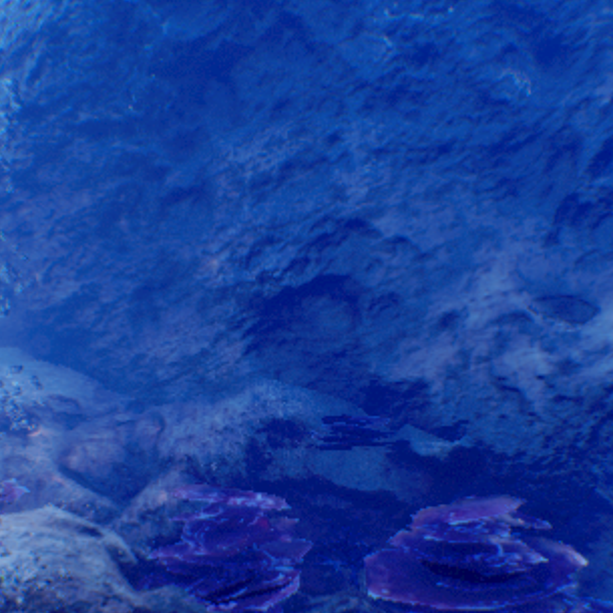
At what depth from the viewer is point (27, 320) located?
312 inches

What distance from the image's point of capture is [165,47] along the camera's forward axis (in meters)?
7.49

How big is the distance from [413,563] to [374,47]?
17.6 ft

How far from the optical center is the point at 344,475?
21.0 ft

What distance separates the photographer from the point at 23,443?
658 centimetres

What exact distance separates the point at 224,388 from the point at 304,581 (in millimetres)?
2356

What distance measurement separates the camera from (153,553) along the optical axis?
5.01 meters

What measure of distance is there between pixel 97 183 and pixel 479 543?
5.64 metres

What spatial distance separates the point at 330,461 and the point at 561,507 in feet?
7.30

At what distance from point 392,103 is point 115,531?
532 cm

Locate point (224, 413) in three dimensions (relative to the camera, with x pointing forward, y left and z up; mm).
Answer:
(6646, 877, -1158)

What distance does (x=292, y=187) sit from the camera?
7.35 m

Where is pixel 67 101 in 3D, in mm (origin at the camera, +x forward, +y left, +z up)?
(7516, 2648, 2154)

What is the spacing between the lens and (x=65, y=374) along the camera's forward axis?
306 inches

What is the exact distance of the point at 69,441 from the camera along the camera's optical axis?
688cm

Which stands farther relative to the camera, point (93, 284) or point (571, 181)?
point (93, 284)

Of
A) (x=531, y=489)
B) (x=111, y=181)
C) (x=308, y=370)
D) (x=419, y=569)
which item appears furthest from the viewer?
(x=111, y=181)

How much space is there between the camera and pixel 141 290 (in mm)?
7687

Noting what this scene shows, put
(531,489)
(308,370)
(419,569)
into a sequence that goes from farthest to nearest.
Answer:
1. (308,370)
2. (531,489)
3. (419,569)

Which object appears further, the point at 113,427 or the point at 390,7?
the point at 390,7

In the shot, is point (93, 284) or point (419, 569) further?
point (93, 284)

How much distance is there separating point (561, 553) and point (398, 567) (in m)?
1.28

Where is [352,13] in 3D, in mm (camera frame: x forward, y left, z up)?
(7558, -459, 2975)
